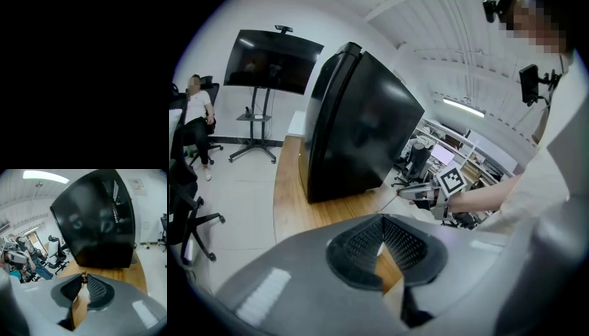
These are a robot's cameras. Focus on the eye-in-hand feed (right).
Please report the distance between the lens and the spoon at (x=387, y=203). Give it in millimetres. Seen from the camera, the spoon at (x=387, y=203) lies at a depth of 471 millimeters.
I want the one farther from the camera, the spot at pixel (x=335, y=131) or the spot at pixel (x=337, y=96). Out of the spot at pixel (x=335, y=131) and the spot at pixel (x=337, y=96), the one further from the camera is the spot at pixel (x=335, y=131).
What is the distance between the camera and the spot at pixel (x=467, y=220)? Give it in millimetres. The camera is separated from the spot at pixel (x=467, y=220) by 1377 millimeters.
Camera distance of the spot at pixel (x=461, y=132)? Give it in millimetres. The camera is separated from the spot at pixel (x=461, y=132) by 3212 millimeters.
